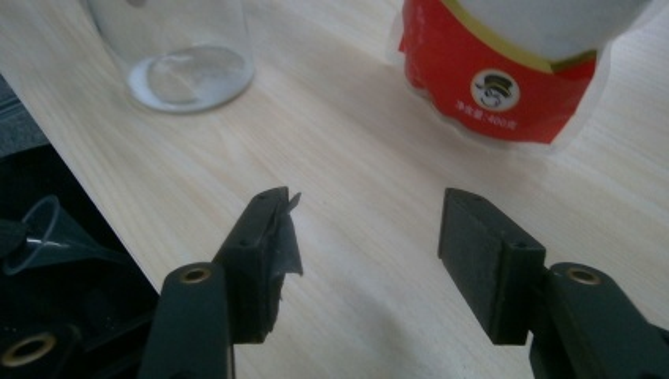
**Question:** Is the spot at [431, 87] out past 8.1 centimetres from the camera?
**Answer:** yep

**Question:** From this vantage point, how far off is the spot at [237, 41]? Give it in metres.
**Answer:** 0.198

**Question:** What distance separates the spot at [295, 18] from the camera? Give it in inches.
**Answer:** 10.9

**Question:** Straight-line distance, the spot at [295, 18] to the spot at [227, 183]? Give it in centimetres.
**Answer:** 17.0

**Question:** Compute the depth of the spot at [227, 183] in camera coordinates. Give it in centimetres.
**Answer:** 17.6

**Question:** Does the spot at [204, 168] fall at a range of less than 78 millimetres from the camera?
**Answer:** nope

